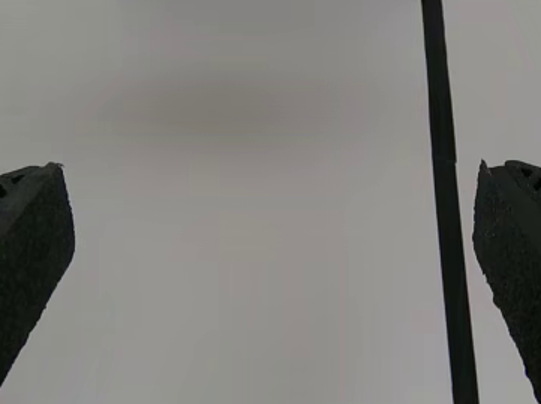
(1) Pixel (x=315, y=289) or pixel (x=54, y=47): which one is farther away from the camera? Tell me briefly.
Solution: Looks like pixel (x=54, y=47).
(2) More than 31 cm between the camera and pixel (x=390, y=389)? Answer yes or no.
Solution: Yes
(3) Work out how far pixel (x=59, y=353) is from the camera's viewpoint. Answer in a sentence.
Solution: The depth is 43.4 cm.
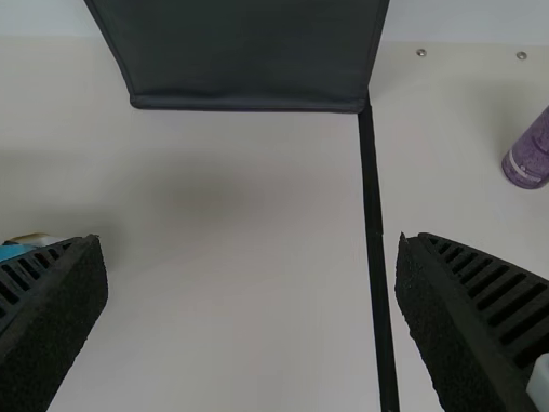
(4) Pixel (x=271, y=385) or pixel (x=467, y=25): which one is farther away from the camera? Tell me briefly.
Solution: Looks like pixel (x=467, y=25).
(5) More than 120 cm between the camera and pixel (x=251, y=215)? Answer yes or no.
Solution: No
(6) Work out how far pixel (x=480, y=244) is from the camera's viewpoint. Answer in a sentence.
Solution: The depth is 46.4 cm.
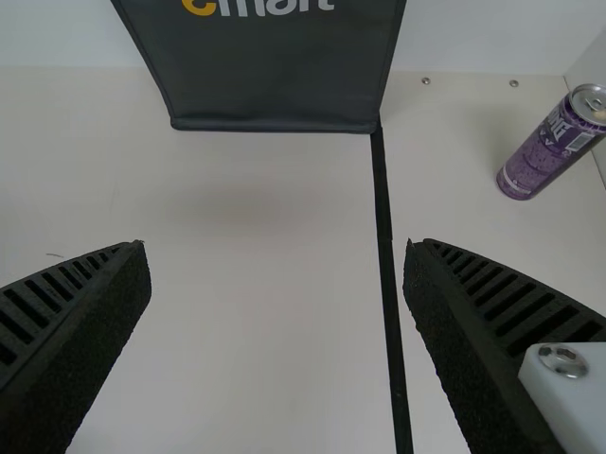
(7) Pixel (x=388, y=265) or pixel (x=502, y=104): which one is farther away from the camera? Tell me briefly.
Solution: Looks like pixel (x=502, y=104).
(8) More than 65 cm between the camera and pixel (x=233, y=275)? Answer yes or no.
Solution: No
(9) Work out how far pixel (x=6, y=145) is from the camera's viewpoint. Answer in a sentence.
Solution: The depth is 52.7 cm.
